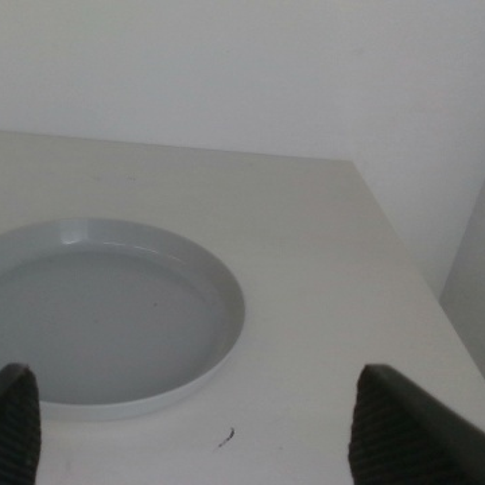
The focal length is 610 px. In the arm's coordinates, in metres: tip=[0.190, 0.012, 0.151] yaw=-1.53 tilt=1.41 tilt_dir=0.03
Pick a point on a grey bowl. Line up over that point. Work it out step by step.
Grey bowl: at (89, 309)
Spot straight below the gripper: below the image
Offset right in the image ≈ -0.049 m
Offset up in the image ≈ 0.233 m
Image right, in the arm's axes = (cos(yaw), sin(yaw)) = (cos(-1.53), sin(-1.53)) = (0.041, -0.999)
Image up, in the arm's axes = (-sin(yaw), cos(yaw)) = (0.999, 0.041)
Move = offset right * image right + offset up * image up = -0.049 * (0.041, -0.999) + 0.233 * (0.999, 0.041) = (0.231, 0.059) m
Target = tip + move = (0.190, 0.012) + (0.231, 0.059) = (0.421, 0.071) m
Length of the move = sqrt(0.231^2 + 0.059^2) = 0.238 m
Lined up before the move (within 0.02 m)? 0.238 >= 0.02, so no
